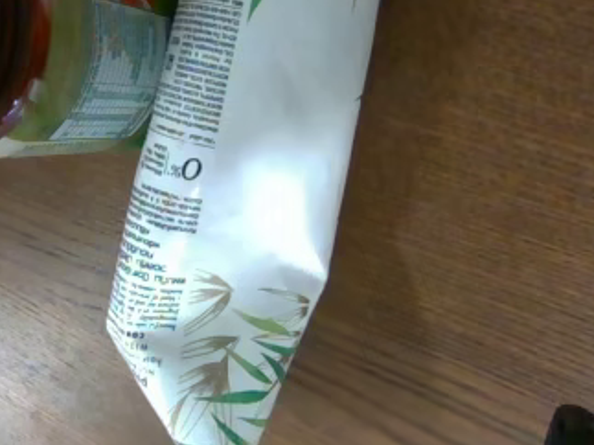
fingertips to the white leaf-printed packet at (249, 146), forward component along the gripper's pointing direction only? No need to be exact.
8 centimetres
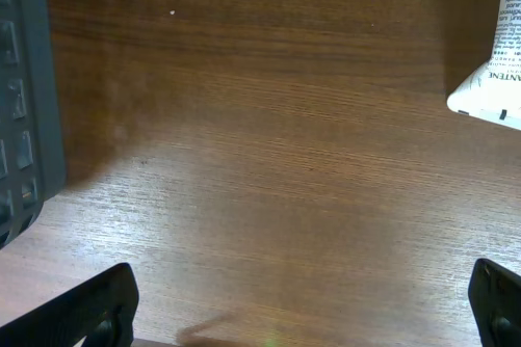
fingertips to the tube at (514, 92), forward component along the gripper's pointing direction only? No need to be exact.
13 centimetres
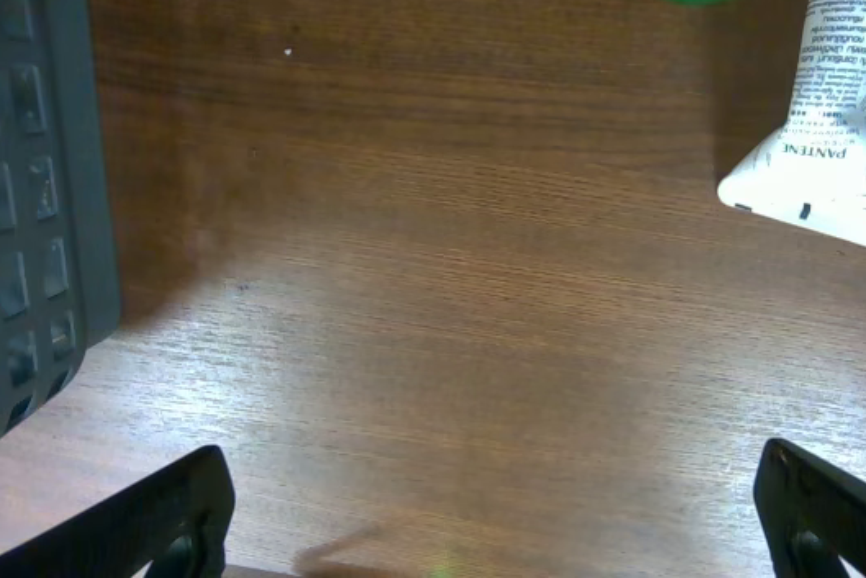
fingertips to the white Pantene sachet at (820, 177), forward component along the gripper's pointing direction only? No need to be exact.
13 centimetres
